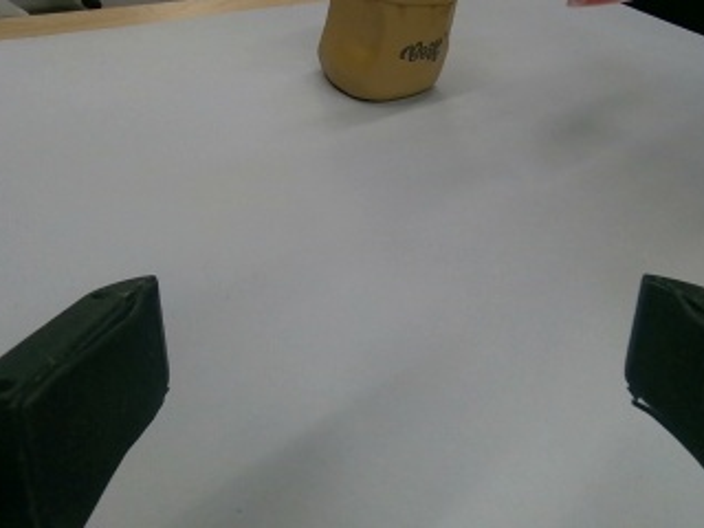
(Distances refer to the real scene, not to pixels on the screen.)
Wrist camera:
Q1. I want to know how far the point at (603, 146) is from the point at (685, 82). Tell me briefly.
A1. Around 0.176 m.

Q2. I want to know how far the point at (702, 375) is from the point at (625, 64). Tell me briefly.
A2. Around 0.437 m.

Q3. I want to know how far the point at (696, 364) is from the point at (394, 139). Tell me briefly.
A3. Around 0.224 m.

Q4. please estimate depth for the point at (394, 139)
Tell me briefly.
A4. 0.280 m, roughly.

